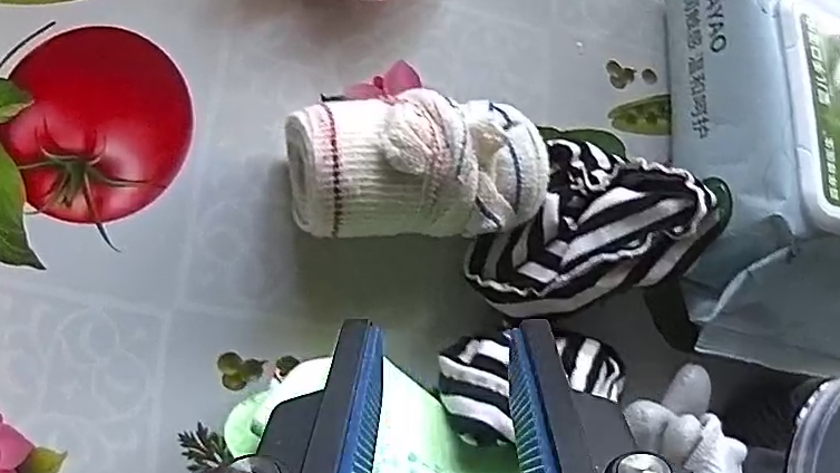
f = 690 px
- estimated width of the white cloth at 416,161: 1.7 inches.
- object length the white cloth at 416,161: 3.1 inches.
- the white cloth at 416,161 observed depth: 7.6 inches.
